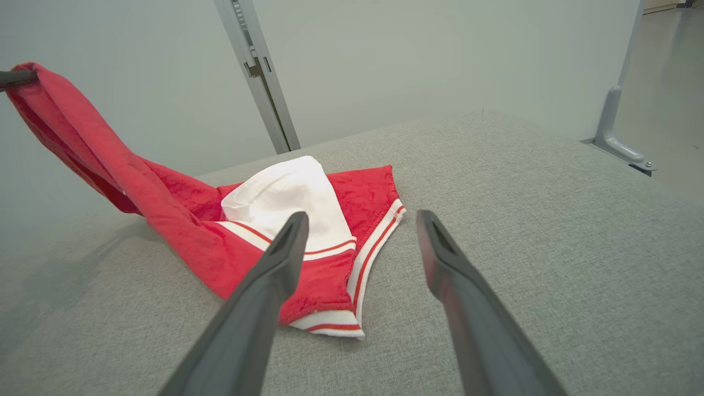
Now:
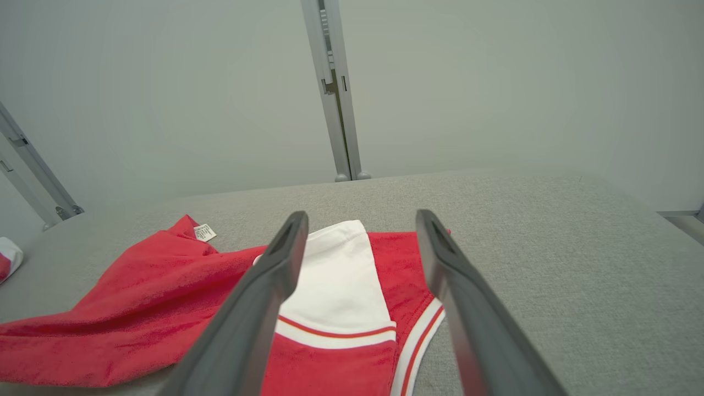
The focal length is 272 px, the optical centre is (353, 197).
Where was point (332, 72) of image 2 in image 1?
[254, 57]
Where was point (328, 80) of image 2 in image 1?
[250, 63]
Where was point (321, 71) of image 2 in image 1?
[242, 56]
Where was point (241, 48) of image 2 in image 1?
[154, 40]
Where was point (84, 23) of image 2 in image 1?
out of view
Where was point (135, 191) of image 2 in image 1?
[61, 214]
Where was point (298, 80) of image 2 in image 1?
[220, 66]
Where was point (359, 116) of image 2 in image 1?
[289, 96]
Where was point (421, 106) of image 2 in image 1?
[345, 78]
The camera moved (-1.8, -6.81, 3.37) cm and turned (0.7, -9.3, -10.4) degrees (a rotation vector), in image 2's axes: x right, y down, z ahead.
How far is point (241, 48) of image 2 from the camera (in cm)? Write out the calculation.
In image 1: (154, 40)
Lens distortion: too large to triangulate
Depth by eye ~ 63.4 cm
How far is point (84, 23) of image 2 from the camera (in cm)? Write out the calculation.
In image 1: out of view, so can't triangulate
Depth by eye ~ 62.3 cm
